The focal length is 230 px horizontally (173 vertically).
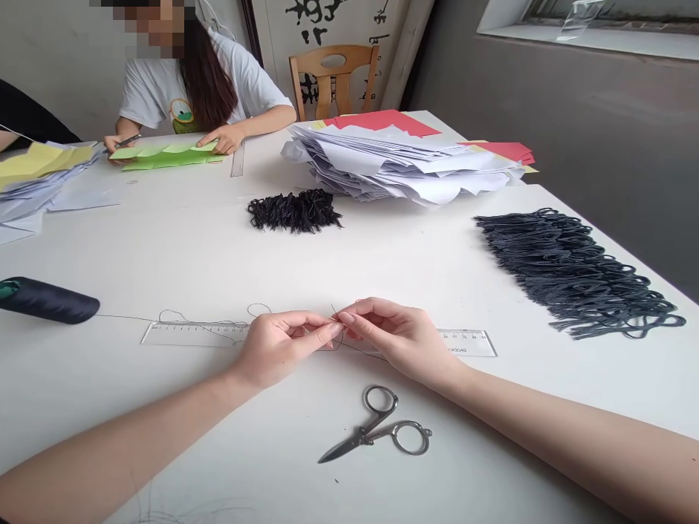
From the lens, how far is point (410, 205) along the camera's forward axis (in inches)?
18.26

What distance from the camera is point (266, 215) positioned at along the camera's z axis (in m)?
0.413

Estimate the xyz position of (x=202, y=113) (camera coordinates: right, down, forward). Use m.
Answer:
(-0.493, -0.663, 0.692)

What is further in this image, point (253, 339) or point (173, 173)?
point (173, 173)

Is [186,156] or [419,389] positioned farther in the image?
[186,156]

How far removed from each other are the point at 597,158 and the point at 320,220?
1.423 meters

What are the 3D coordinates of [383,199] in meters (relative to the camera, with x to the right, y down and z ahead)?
(0.056, -0.158, 0.471)

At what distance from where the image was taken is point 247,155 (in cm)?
63.7

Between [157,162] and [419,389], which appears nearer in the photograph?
[419,389]

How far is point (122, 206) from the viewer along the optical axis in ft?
1.459

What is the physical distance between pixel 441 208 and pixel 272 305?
367mm

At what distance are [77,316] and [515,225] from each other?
665mm

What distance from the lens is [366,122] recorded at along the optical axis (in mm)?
745

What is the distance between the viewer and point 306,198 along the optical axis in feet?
1.392

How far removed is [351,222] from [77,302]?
444mm

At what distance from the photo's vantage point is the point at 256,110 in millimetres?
748

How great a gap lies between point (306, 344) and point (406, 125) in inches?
32.45

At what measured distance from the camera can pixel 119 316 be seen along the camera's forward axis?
0.270 m

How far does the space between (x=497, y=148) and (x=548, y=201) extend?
0.930 ft

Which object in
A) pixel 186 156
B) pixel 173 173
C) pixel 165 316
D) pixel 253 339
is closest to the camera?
pixel 253 339

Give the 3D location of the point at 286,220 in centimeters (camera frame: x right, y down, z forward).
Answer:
(-11.6, -10.0, 40.7)

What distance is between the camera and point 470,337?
0.308 meters

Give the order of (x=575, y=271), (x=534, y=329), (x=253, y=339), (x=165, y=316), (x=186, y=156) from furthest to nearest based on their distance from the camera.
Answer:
1. (x=186, y=156)
2. (x=575, y=271)
3. (x=534, y=329)
4. (x=165, y=316)
5. (x=253, y=339)
